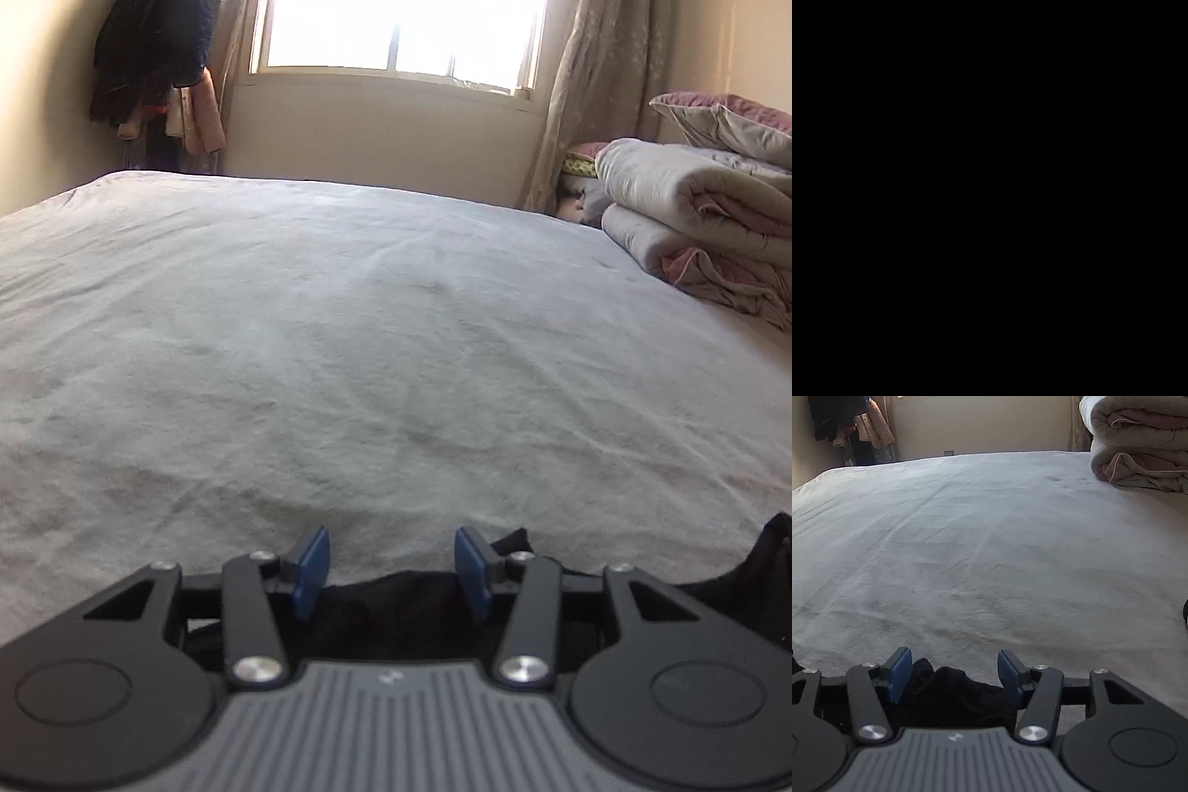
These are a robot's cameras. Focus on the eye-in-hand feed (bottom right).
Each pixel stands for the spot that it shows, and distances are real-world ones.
> How much distance lies between the point at [916, 504] and the point at [1121, 632], point to point?
~52.4cm.
> How much distance lies between the point at [1119, 551] and the point at [1060, 578], point to point?
~11.4cm.
> How much distance lies between the point at [1091, 544] and the point at [1039, 698], point to point?
~34.6cm.
> What's the depth of the point at [1039, 698] in this frame?
~7.7cm.
> Which is more close to camera, the point at [1010, 531] or the point at [1121, 632]?
The point at [1121, 632].
> What distance separates the point at [1119, 551] from the camera?
~35.5cm.
> Depth-wise, the point at [1091, 544] or the point at [1060, 578]: which comes first?
The point at [1060, 578].
> So how far away from us is the point at [916, 504] in this picture?
~59.7cm.
